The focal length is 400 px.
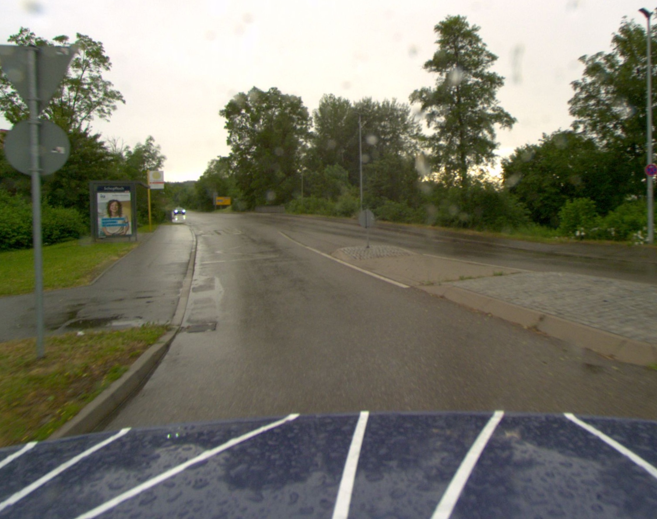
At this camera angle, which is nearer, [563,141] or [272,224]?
[563,141]

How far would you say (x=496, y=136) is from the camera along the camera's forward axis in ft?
66.4

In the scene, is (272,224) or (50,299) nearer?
(50,299)

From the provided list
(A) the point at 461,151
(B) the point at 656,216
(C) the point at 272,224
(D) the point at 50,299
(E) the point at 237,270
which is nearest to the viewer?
(D) the point at 50,299

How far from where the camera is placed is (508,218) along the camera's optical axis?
18.2 metres

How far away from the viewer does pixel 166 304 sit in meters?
8.12

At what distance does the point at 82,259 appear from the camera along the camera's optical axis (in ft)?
44.0

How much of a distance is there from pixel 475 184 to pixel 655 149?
23.8 feet

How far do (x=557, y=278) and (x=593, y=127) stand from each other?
521 inches

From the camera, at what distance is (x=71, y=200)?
22.6 meters

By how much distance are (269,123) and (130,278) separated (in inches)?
2463

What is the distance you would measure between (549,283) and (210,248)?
514 inches

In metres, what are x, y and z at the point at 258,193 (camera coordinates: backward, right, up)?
(-61.01, -10.39, 10.22)

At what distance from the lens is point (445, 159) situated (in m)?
20.2

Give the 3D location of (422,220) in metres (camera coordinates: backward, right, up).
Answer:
(-23.79, 5.85, 2.42)

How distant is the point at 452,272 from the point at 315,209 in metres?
33.5

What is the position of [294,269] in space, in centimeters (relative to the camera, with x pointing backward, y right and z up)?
(-1105, -85, -23)

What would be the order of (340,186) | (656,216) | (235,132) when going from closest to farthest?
(656,216), (340,186), (235,132)

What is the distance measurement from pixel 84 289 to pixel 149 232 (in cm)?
1500

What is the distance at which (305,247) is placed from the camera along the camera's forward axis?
15.8 meters

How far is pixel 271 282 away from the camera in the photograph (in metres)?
9.75

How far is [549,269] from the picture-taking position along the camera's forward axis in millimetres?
9524

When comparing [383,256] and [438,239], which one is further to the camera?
[438,239]
